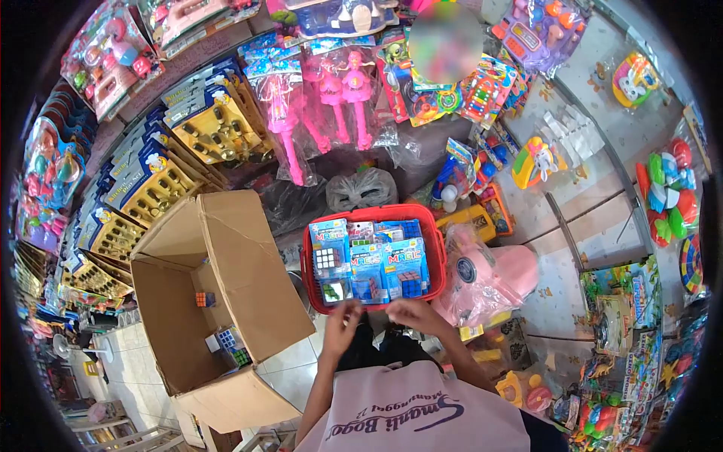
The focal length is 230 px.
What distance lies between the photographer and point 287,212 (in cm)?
106.1

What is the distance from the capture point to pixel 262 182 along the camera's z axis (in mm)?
1062

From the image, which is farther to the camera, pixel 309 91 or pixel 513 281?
pixel 513 281

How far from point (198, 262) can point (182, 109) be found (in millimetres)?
558

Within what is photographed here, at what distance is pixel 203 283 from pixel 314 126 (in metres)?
0.720

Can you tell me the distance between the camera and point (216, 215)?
0.484 meters

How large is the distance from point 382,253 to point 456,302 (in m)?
0.374

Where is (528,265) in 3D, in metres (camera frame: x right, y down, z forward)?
(0.745, 0.150, 0.853)

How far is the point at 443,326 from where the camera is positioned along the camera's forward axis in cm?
42.4

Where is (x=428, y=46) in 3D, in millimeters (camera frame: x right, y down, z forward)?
(158, -457, 416)

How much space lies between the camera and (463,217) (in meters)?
1.085

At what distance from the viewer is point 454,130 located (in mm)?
913

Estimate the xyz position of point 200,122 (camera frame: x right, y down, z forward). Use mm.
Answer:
(-438, -295, 453)

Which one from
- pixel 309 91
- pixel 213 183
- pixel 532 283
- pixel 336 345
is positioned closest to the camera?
pixel 336 345

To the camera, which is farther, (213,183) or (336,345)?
(213,183)

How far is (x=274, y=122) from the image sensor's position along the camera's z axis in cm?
50.7

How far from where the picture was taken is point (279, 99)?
46.7cm

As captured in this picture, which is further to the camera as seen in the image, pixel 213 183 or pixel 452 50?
pixel 213 183

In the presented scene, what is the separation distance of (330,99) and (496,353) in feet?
4.486

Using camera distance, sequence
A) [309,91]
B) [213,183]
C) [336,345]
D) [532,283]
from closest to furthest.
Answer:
[336,345], [309,91], [213,183], [532,283]

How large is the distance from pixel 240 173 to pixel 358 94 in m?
0.761

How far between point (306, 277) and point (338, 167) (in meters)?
0.924

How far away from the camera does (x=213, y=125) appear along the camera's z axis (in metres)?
0.481
